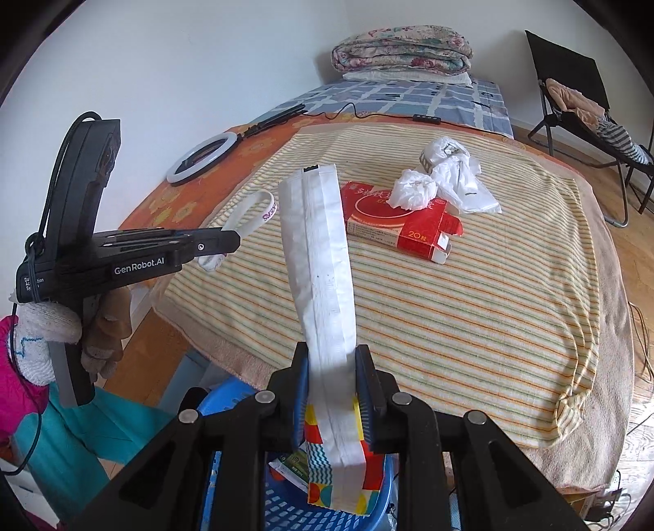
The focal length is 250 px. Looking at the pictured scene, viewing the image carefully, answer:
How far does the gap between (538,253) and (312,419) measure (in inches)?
11.74

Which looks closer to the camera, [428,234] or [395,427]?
[395,427]

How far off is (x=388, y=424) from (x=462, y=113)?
0.83 m

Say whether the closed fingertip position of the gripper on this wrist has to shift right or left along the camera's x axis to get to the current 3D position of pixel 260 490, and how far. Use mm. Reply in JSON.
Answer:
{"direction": "left", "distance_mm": 17}

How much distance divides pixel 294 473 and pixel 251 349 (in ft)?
1.02

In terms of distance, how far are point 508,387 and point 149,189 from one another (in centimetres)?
99.1

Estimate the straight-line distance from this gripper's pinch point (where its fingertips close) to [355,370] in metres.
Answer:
0.03

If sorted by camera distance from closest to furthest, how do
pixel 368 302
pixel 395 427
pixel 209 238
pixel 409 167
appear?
pixel 395 427 → pixel 209 238 → pixel 368 302 → pixel 409 167

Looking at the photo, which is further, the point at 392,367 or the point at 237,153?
the point at 237,153

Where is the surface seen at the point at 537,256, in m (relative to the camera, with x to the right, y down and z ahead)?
(0.244, -0.032, 0.218)

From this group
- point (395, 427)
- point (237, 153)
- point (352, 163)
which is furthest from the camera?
point (237, 153)

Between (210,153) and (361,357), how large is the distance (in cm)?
78.2

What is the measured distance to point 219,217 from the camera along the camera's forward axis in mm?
368

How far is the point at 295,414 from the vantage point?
0.235 ft

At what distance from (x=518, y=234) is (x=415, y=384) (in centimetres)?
22.3

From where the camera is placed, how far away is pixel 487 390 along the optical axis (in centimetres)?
16.5

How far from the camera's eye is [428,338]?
203 millimetres

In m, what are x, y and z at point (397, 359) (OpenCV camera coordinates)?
(0.058, 0.063, 0.200)

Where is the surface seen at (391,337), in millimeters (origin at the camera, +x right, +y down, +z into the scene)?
(54, 47, 211)

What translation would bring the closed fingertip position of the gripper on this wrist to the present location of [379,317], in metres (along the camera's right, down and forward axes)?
(0.045, -0.006, 0.094)

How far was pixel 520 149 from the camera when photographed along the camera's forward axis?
33.7 cm

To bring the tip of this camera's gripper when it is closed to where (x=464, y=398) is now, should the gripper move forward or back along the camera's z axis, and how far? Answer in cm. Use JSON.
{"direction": "forward", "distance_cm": 3.7}

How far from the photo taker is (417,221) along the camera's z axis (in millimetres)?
253

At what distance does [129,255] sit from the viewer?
0.338 feet

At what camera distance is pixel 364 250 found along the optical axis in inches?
10.59

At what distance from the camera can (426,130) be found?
0.40 meters
